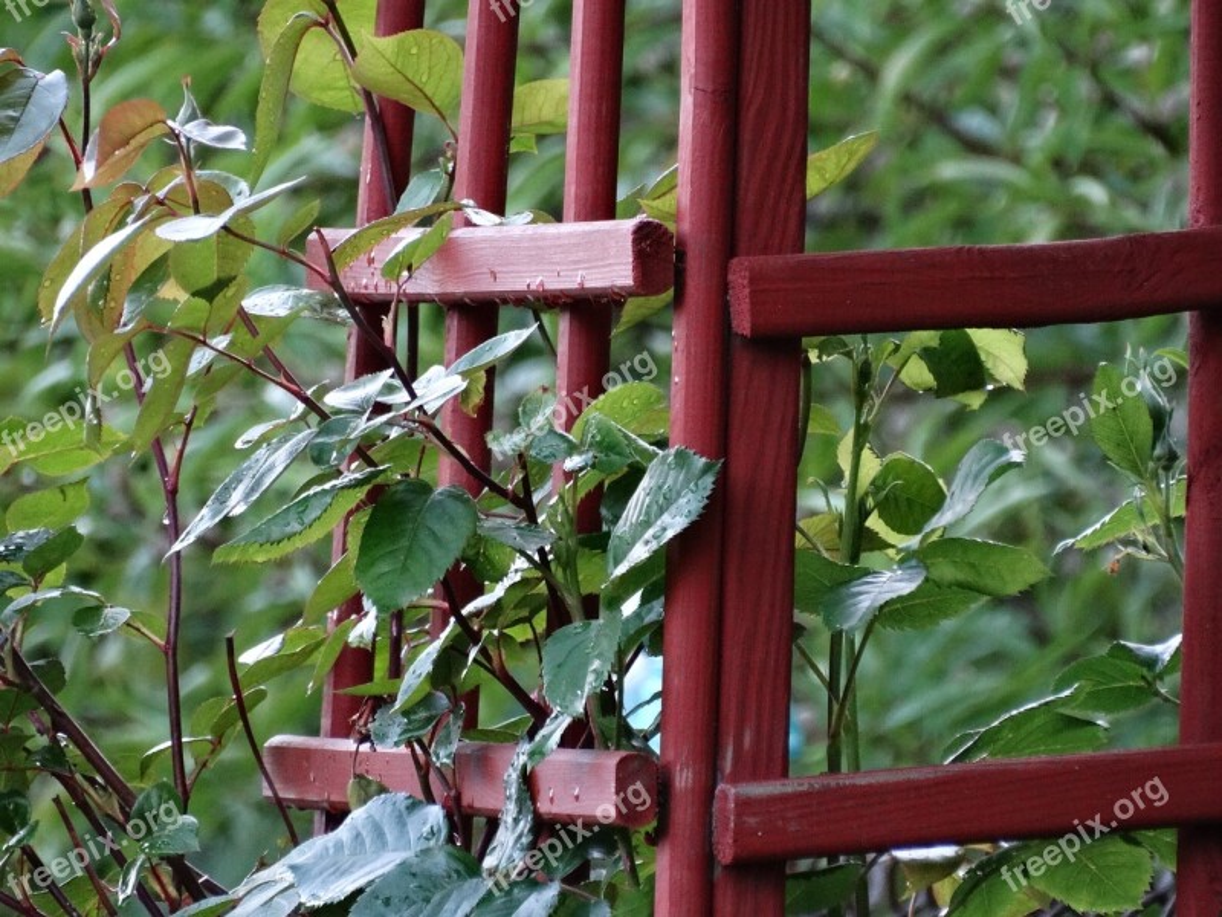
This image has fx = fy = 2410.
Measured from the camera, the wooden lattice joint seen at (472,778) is 40.9in away.
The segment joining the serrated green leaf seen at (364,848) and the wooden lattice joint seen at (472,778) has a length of 2.9in.
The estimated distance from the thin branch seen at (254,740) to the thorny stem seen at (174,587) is 3.2in.
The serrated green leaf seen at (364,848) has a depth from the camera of 38.6in.
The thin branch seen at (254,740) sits 43.2in from the camera.
